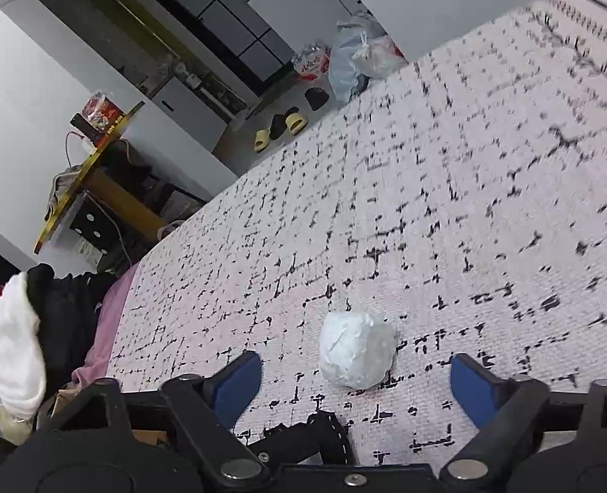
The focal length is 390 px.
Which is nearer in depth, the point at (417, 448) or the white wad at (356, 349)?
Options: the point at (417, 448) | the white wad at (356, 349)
the point at (417, 448)
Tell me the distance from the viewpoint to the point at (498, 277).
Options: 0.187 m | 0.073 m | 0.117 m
0.187 m
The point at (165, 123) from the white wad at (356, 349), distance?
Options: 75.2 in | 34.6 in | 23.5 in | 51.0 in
75.2 in
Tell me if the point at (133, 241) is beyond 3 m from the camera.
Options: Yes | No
No
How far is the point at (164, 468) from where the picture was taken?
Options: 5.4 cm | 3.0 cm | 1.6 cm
5.4 cm
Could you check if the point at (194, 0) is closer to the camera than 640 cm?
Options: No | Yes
Yes
